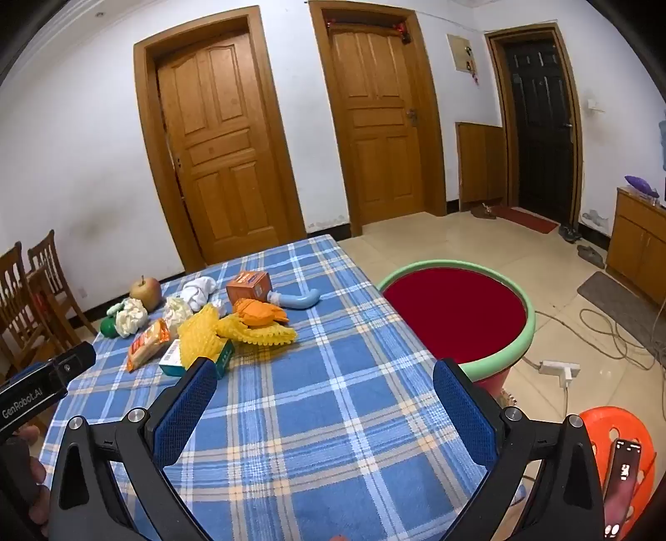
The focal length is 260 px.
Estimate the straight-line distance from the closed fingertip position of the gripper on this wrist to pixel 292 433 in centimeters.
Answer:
10.7

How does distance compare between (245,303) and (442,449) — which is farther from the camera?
(245,303)

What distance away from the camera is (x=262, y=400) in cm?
22.0

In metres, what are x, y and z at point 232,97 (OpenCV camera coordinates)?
(-0.721, -1.419, 1.471)

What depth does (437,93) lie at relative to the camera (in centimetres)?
162.4

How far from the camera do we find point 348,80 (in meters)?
1.606

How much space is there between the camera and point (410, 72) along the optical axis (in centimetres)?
162.5

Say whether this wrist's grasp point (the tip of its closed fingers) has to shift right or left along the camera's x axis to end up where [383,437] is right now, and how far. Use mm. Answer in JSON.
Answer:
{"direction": "right", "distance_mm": 42}

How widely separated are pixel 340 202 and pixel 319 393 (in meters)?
1.825

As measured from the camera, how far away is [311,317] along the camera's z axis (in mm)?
324

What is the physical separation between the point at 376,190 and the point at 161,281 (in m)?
1.972

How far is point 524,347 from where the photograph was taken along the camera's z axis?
0.708ft

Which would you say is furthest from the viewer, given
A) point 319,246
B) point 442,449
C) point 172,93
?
point 172,93

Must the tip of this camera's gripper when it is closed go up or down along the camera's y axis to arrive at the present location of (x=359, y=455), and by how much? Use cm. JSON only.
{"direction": "down", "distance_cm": 9.1}

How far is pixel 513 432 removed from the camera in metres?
0.052

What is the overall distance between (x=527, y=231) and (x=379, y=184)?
138.1 centimetres

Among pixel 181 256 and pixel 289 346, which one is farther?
pixel 181 256

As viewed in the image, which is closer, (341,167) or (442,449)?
(442,449)

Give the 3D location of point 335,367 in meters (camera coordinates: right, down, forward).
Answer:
(0.008, 0.081, 0.245)

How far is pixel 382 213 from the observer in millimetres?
2251

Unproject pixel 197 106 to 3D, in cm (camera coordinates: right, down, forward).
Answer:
(-101.0, -138.1, 144.3)

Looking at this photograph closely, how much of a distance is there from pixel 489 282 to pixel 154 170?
194.0 cm

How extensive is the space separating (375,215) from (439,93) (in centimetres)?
132.8

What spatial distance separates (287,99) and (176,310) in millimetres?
1704

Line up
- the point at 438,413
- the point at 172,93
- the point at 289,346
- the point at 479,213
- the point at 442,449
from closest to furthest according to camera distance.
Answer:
the point at 442,449 < the point at 438,413 < the point at 289,346 < the point at 172,93 < the point at 479,213

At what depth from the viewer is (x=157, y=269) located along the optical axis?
169.0 centimetres

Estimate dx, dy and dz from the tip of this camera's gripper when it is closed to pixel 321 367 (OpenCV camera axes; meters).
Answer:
(-0.008, 0.046, 0.119)
